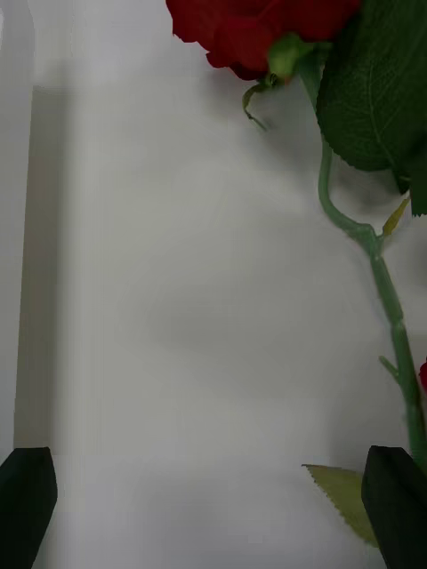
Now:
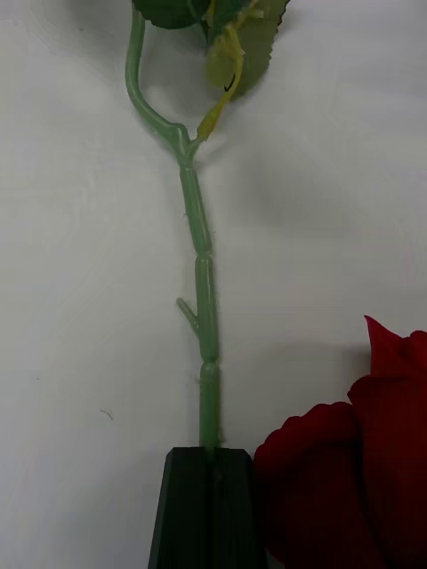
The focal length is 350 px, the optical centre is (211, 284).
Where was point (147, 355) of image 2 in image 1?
[362, 398]
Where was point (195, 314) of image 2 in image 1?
[395, 368]
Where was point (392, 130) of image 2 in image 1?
out of view
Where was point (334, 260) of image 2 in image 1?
out of view
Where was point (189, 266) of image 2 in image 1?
[385, 332]
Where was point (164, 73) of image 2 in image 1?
[345, 185]
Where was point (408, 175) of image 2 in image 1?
out of view
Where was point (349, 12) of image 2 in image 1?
out of view
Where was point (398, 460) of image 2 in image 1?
out of view
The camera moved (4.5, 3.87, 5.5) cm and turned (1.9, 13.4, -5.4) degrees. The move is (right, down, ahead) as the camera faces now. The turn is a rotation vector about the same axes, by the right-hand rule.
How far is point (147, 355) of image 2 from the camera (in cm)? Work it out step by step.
Match in image 1: (362, 398)
Lens distortion: small
With the camera's turn undone = (362, 398) rotated by (-1.9, -13.4, 5.4) degrees = (263, 412)
Shift in x = 263 - 147 = 116 px
Pixels from centre = 263 - 211 = 52 px
Depth = (focal length * move right - pixels from centre * move ahead) / shift = (350 * 4.5 - 52 * 5.5) / 116 = (1575 - 286) / 116 = 1289 / 116 = 11.1 cm
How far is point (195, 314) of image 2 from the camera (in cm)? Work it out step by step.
Match in image 1: (395, 368)
Lens distortion: small
With the camera's turn undone = (395, 368) rotated by (-1.9, -13.4, 5.4) degrees = (293, 385)
Shift in x = 293 - 195 = 98 px
Pixels from centre = 293 - 211 = 82 px
Depth = (focal length * move right - pixels from centre * move ahead) / shift = (350 * 4.5 - 82 * 5.5) / 98 = (1575 - 451) / 98 = 1124 / 98 = 11.5 cm
